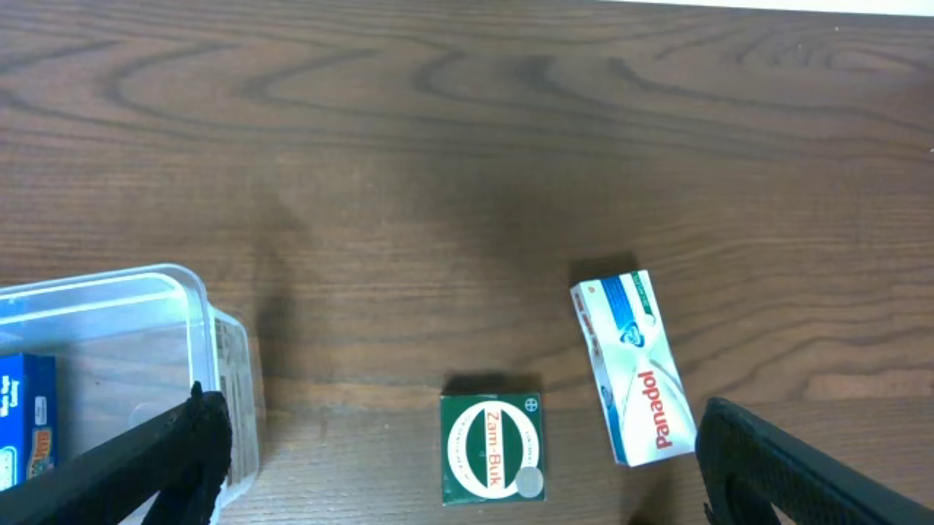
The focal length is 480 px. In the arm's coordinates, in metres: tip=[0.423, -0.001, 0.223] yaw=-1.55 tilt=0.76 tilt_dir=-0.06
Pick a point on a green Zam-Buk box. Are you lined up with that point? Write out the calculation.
Green Zam-Buk box: at (491, 423)
Going straight down, the gripper lands at: (437, 424)
Gap right in the picture ≈ 0.032 m
Gap up in the picture ≈ 0.001 m
Picture right, in the arm's axes = (cos(yaw), sin(yaw)) = (cos(-1.55), sin(-1.55)) = (0.021, -1.000)
Picture up, in the arm's axes = (-sin(yaw), cos(yaw)) = (1.000, 0.021)
Move = gap right × picture right + gap up × picture up = 0.032 × (0.021, -1.000) + 0.001 × (1.000, 0.021) = (0.002, -0.032) m
Target = tip + move = (0.423, -0.001) + (0.002, -0.032) = (0.425, -0.033) m
Length of the move = √(0.002² + (-0.032)²) = 0.032 m
Lined up (within 0.02 m)? 0.032 ≥ 0.02, so no
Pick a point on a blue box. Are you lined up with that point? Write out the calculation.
Blue box: at (26, 371)
Going straight down, the gripper lands at: (437, 424)
Gap right in the picture ≈ -0.238 m
Gap up in the picture ≈ 0.028 m
Picture right, in the arm's axes = (cos(yaw), sin(yaw)) = (cos(-1.55), sin(-1.55)) = (0.021, -1.000)
Picture up, in the arm's axes = (-sin(yaw), cos(yaw)) = (1.000, 0.021)
Move = gap right × picture right + gap up × picture up = -0.238 × (0.021, -1.000) + 0.028 × (1.000, 0.021) = (0.023, 0.239) m
Target = tip + move = (0.423, -0.001) + (0.023, 0.239) = (0.446, 0.238) m
Length of the move = √(0.023² + 0.239²) = 0.240 m
Lined up (within 0.02 m)? 0.240 ≥ 0.02, so no
